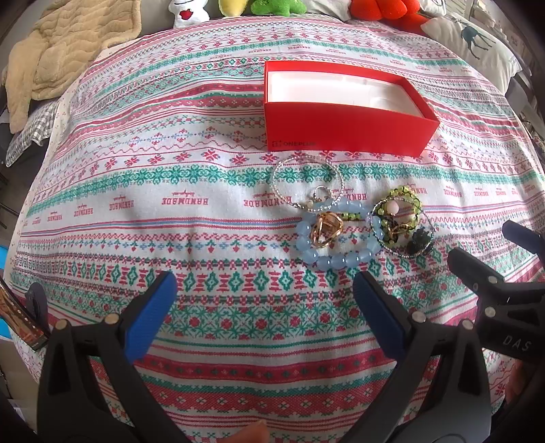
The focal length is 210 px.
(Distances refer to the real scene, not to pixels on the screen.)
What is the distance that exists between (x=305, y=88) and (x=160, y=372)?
29.0cm

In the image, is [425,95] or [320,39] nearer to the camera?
[425,95]

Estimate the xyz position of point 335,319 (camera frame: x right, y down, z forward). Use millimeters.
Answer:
(50, 73, 128)

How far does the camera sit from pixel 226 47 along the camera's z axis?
0.306 meters

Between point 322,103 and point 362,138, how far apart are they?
61mm

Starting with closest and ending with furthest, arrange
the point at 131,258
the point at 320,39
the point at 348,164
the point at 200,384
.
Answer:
the point at 200,384 < the point at 131,258 < the point at 348,164 < the point at 320,39

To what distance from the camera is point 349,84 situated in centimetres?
19.6

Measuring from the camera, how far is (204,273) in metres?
0.147

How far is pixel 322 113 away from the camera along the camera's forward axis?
0.517 ft

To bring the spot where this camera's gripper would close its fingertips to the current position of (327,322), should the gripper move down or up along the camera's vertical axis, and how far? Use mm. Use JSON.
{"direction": "down", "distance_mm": 39}

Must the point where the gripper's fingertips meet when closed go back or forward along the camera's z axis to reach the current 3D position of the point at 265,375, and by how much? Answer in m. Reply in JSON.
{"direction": "back", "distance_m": 0.022}

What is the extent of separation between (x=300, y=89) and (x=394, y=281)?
203mm

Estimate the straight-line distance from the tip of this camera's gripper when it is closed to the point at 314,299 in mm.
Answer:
44

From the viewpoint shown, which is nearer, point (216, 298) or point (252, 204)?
point (216, 298)

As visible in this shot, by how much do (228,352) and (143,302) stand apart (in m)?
0.074

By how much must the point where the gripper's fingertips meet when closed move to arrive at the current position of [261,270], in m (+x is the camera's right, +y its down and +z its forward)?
(-0.001, 0.005, 0.018)

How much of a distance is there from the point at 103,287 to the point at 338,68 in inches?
13.13

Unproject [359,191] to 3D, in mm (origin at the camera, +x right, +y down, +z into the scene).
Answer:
(89, -23, 179)

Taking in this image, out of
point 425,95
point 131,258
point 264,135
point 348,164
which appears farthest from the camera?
point 425,95

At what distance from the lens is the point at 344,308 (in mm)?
131

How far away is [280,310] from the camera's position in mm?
130

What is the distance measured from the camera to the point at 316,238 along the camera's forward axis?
16.0 centimetres

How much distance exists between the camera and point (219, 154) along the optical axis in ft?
0.648

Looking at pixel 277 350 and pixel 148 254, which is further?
pixel 148 254

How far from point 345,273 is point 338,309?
0.028 meters

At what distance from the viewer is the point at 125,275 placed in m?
0.147

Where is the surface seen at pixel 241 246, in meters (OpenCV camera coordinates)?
(-0.017, 0.024, 0.159)
